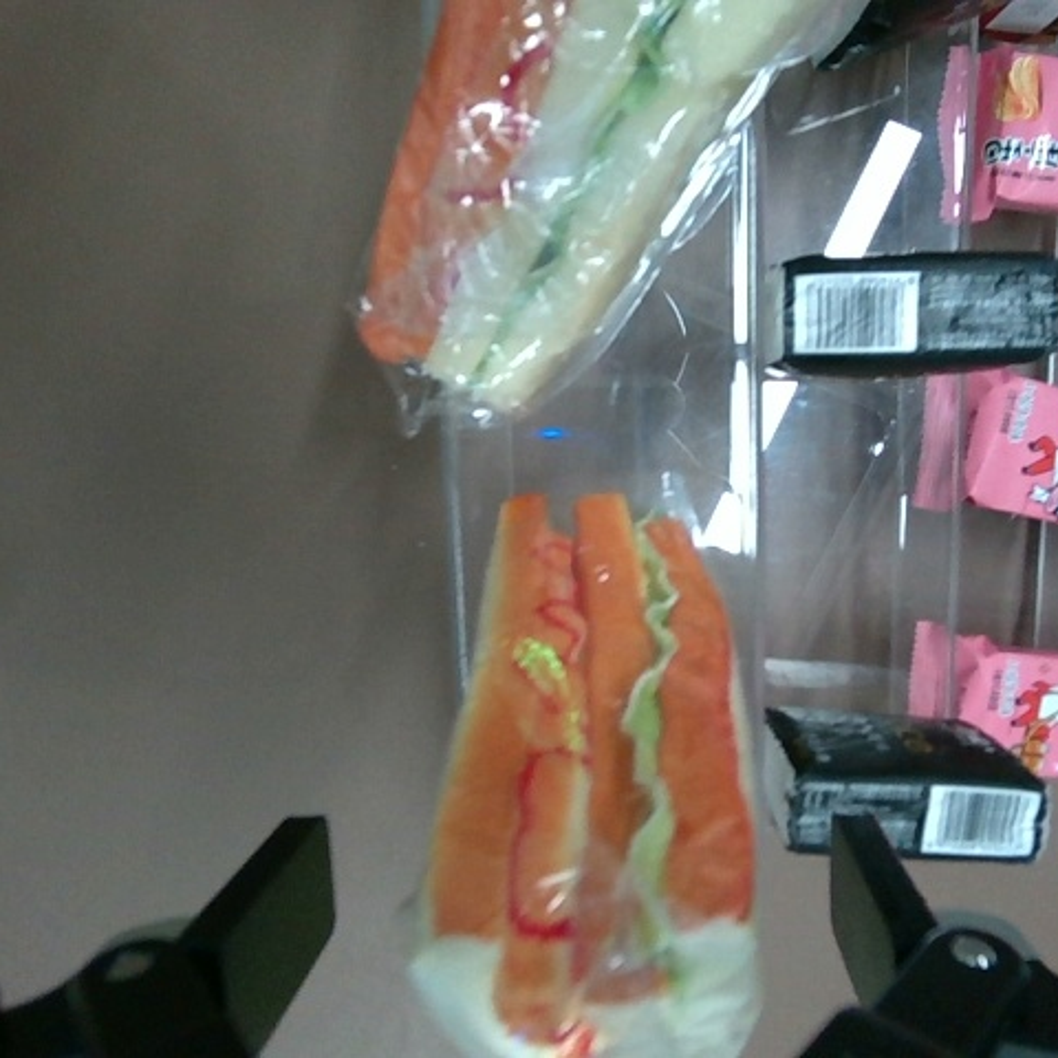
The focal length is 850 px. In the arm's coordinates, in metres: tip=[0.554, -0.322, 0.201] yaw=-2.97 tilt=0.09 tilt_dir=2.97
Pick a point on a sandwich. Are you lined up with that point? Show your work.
Sandwich: pixel (591, 871)
Spot straight below the gripper: (589, 821)
Error right in the picture ≈ 0.000 m
Error up in the picture ≈ 0.012 m (measured parallel to the ground, though from here the point appears below the landing spot)
Picture right, in the arm's axes = (cos(yaw), sin(yaw)) = (cos(-2.97), sin(-2.97)) = (-0.985, -0.171)
Picture up, in the arm's axes = (-sin(yaw), cos(yaw)) = (0.171, -0.985)
Move = error right * picture right + error up * picture up = 0.000 * (-0.985, -0.171) + 0.012 * (0.171, -0.985) = (0.002, -0.012) m
Target = tip + move = (0.554, -0.322) + (0.002, -0.012) = (0.556, -0.334) m
Length of the move = sqrt(0.002^2 + (-0.012)^2) = 0.012 m
Lined up (within 0.02 m)? 0.012 < 0.02, so yes
